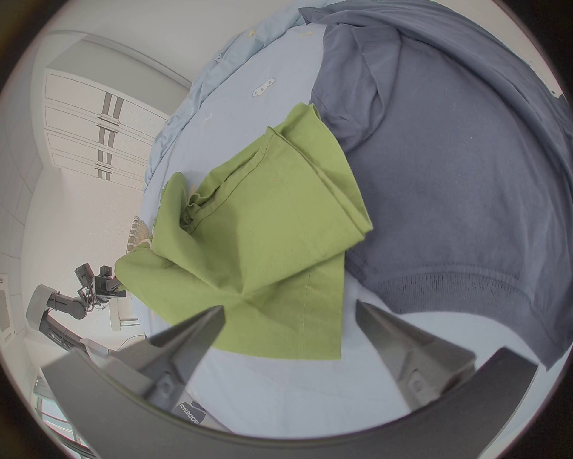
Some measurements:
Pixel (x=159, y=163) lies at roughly 29.4 in from the camera.
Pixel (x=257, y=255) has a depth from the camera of 4.9 in.
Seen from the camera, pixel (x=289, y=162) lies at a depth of 4.7 in.
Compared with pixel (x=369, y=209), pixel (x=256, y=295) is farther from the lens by 1.3 in.
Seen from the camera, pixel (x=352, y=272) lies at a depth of 3.6 in.
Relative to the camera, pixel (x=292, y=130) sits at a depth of 4.8 in.
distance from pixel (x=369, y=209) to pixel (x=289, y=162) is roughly 2.8 in
